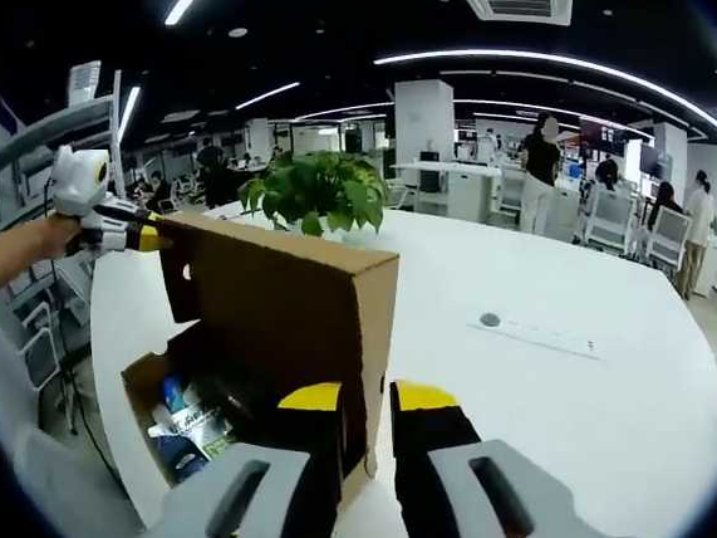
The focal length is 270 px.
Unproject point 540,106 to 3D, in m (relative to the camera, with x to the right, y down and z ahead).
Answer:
(4.012, -3.618, 4.008)

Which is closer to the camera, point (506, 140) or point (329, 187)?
point (329, 187)

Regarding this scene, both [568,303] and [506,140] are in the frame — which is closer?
[568,303]

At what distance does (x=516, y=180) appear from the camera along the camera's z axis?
7.807 feet

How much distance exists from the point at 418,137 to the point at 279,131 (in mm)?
3139

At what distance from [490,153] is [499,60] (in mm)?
1934

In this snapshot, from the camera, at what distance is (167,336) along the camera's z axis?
424 mm

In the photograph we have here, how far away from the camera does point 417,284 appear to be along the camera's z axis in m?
0.566

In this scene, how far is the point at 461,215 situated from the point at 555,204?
1.167 meters

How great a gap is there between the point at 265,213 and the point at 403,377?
47.7cm

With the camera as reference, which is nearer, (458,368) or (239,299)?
(239,299)

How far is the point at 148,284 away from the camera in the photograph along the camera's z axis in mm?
626

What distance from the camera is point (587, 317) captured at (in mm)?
389

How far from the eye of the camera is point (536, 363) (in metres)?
0.323

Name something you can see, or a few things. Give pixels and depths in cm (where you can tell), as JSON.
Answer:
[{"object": "leafy potted plant", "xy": [322, 189], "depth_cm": 56.6}, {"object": "lid", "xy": [284, 302]}, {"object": "flat strip", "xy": [540, 333], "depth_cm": 37.9}]

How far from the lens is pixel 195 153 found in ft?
16.499

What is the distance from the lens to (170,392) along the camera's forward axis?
264 millimetres

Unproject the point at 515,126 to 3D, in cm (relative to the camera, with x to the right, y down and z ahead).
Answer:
(369.4, -338.3, 480.7)
